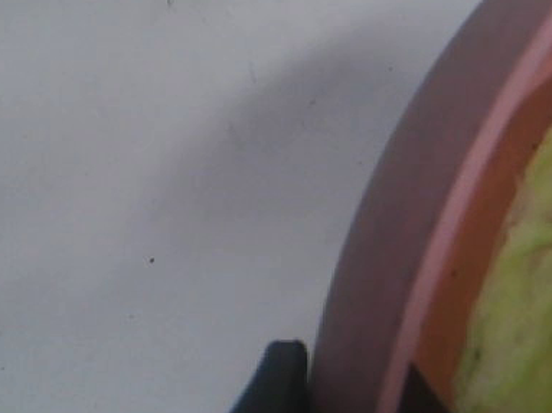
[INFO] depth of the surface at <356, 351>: 9 cm
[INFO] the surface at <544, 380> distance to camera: 12 cm
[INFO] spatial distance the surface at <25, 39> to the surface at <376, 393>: 19 cm
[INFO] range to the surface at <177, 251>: 28 cm
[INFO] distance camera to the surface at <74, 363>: 27 cm
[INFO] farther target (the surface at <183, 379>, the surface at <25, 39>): the surface at <183, 379>
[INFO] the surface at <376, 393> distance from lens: 9 cm
